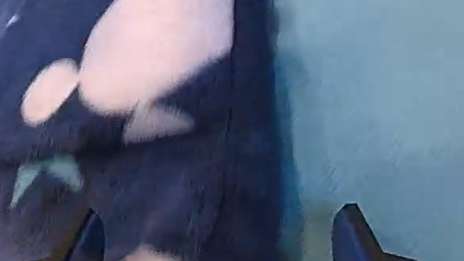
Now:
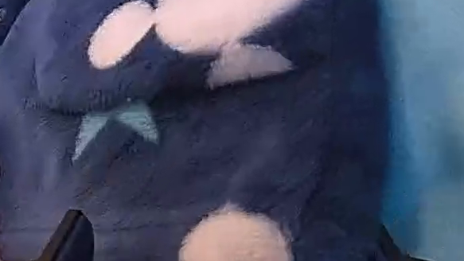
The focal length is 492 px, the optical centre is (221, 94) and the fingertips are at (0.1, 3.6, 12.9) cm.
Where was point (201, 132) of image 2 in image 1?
[119, 183]
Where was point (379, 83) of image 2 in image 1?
[272, 139]
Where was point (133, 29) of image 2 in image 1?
[60, 88]
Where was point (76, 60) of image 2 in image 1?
[11, 116]
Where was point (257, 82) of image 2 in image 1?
[165, 140]
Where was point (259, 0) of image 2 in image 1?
[168, 65]
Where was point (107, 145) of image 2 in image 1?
[40, 193]
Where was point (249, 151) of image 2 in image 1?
[159, 200]
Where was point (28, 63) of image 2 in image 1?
out of view
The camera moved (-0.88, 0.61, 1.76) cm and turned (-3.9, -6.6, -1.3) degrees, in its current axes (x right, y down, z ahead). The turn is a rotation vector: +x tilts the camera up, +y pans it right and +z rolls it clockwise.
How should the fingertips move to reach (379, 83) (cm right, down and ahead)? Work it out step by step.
Same point in image 1: (272, 139)
Lens distortion: too large to triangulate
Estimated depth ≈ 11.8 cm
Right of the camera = (x − centre x) × depth / focal length = (379 − 221) × 11.8 / 492 = 3.8 cm
Down from the camera = (y − centre y) × depth / focal length = (83 − 94) × 11.8 / 492 = -0.3 cm
Offset = (right, down, depth) − fingertips = (3.8, -0.3, 11.8) − (0.1, 3.6, 12.9) = (3.7, -3.9, -1.1) cm
Is that point where the fingertips would close? no
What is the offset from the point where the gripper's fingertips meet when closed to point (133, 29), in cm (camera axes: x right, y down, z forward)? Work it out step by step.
Same point in image 1: (60, 88)
Lens distortion: small
Without the rotation = (60, 88) rotated by (3.9, 6.6, 1.3) degrees = (121, 52)
Disparity in y = 52 − 29 = 23 px
Pixels from centre = 52 − 94 = -42 px
Depth = (focal length × move down − pixels from centre × move ahead) / disparity = (492 × 0.61 − (-42) × 1.76) / 23 = (300.12 − (-73.92)) / 23 = 374.04 / 23 = 16.3 cm
Right of the camera = (x − centre x) × depth / focal length = (133 − 221) × 16.3 / 492 = -2.9 cm
Down from the camera = (y − centre y) × depth / focal length = (29 − 94) × 16.3 / 492 = -2.2 cm
Offset = (right, down, depth) − fingertips = (-2.9, -2.2, 16.3) − (0.1, 3.6, 12.9) = (-3.0, -5.8, 3.4) cm
Is that point where the fingertips would close? no
